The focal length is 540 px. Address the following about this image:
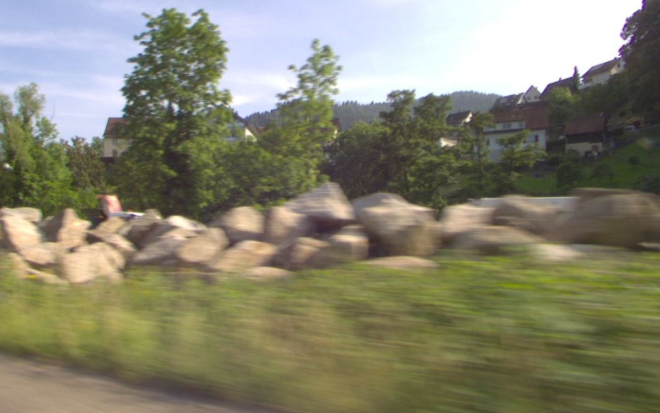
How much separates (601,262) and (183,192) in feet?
89.2

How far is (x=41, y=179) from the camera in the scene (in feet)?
125

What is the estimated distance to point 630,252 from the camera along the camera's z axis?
691 cm

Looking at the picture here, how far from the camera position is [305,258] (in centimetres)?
840

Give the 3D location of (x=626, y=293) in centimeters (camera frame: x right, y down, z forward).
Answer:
(259, 74, 508)

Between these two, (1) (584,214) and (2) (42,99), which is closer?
(1) (584,214)

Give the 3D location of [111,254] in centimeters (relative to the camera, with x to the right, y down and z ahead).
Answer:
(-407, 86, 966)

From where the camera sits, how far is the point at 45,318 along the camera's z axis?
5.81 metres

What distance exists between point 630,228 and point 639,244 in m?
0.34

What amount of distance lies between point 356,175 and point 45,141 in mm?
42144

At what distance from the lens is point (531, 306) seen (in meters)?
3.86

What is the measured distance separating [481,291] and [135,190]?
31355 millimetres

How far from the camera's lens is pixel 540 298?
4.21 m

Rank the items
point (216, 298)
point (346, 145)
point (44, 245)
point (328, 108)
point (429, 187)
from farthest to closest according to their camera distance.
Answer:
1. point (346, 145)
2. point (429, 187)
3. point (328, 108)
4. point (44, 245)
5. point (216, 298)

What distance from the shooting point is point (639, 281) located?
5349 millimetres

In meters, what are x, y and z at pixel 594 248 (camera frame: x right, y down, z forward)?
(3.08, 0.47, 6.76)

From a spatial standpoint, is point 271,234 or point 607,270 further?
point 271,234

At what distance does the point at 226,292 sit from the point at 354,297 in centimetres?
150

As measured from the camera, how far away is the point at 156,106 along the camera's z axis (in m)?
30.8

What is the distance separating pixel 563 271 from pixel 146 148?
1164 inches

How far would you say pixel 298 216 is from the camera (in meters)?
9.57

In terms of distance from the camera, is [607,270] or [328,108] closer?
[607,270]

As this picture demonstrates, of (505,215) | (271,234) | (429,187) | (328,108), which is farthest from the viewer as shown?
(429,187)
